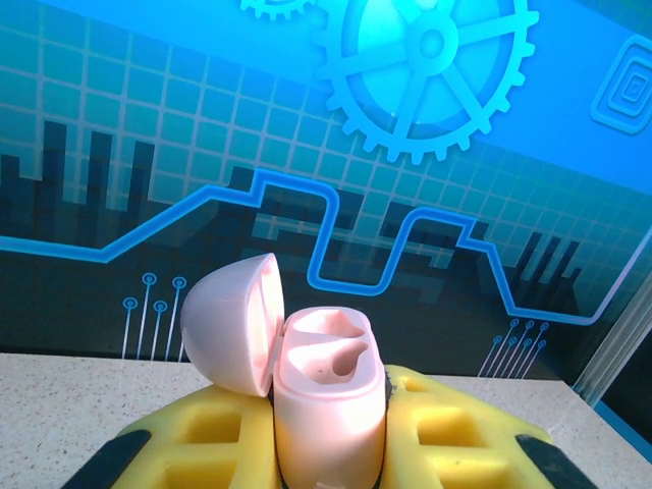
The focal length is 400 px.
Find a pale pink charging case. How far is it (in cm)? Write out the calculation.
Position in the image: (320, 357)
Opposite edges: (223, 267), (380, 469)
Span in the image = √((380 - 223)² + (469 - 267)²) = 256 px
True span ≈ 4.7 cm
Distance from the camera = focal length × true span / span in the image = 400 × 4.7 / 256 = 7.3 cm
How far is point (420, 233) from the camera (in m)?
0.58
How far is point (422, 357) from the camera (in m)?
0.69
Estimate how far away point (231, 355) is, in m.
0.07
